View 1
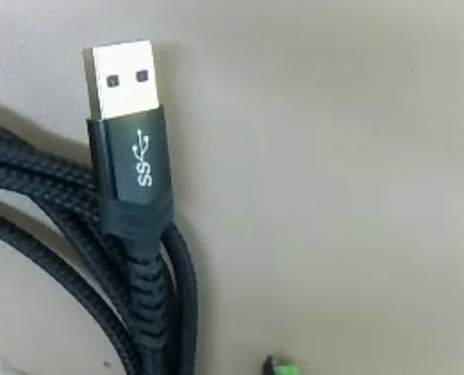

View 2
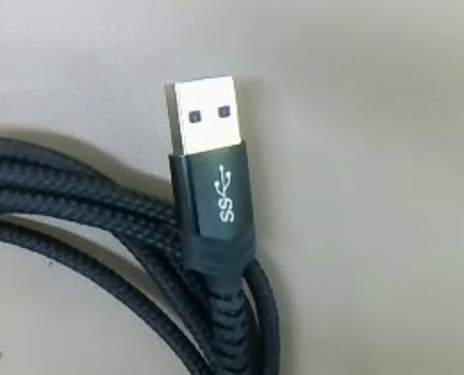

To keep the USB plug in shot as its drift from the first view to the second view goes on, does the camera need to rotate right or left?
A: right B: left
A

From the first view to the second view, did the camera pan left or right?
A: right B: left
B

